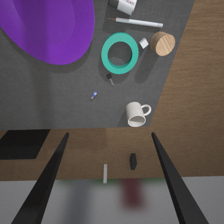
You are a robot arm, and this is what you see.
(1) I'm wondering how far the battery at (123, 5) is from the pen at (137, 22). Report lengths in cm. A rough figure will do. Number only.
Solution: 6
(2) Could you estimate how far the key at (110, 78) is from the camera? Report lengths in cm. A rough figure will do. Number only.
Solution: 39
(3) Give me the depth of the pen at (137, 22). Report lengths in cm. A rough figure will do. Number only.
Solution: 28
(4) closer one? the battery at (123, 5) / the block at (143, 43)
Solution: battery
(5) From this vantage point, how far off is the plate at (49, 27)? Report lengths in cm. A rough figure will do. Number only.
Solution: 29
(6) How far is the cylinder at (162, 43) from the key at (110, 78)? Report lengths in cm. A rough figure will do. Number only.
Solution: 19
